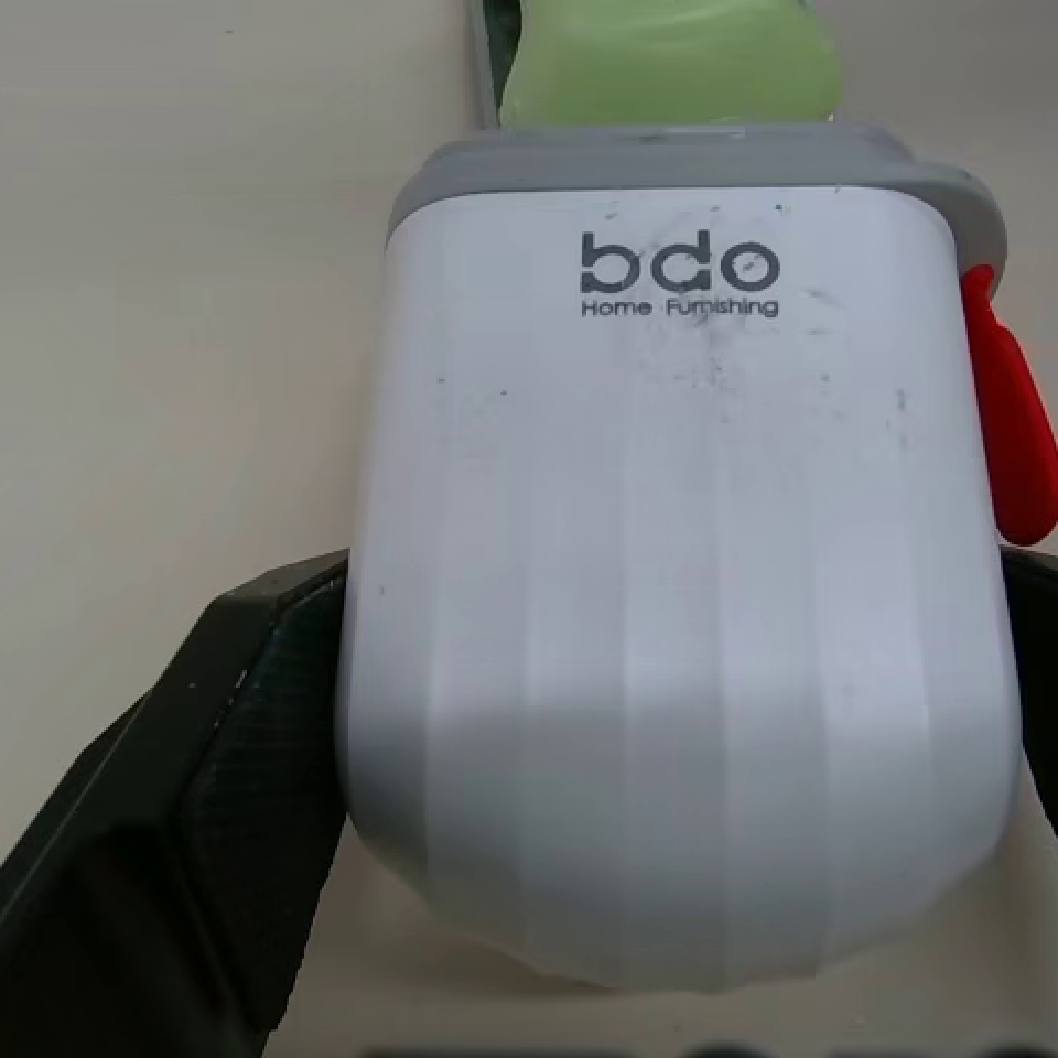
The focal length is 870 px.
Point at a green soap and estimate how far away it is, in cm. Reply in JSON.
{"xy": [596, 60], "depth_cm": 11.4}
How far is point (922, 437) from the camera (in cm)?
7.5
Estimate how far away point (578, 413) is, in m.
0.077
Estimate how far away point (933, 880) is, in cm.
6.6
